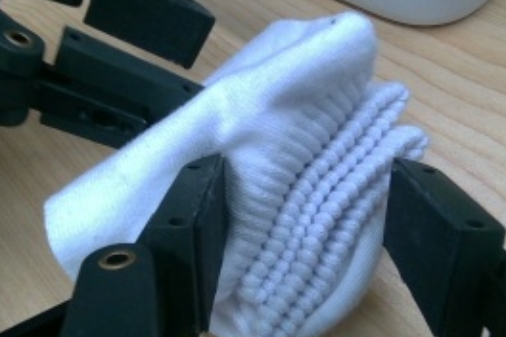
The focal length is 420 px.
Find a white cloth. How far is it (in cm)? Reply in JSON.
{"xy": [292, 113], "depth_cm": 10.0}
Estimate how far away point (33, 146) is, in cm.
17.5
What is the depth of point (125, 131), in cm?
12.2
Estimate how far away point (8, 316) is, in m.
0.140
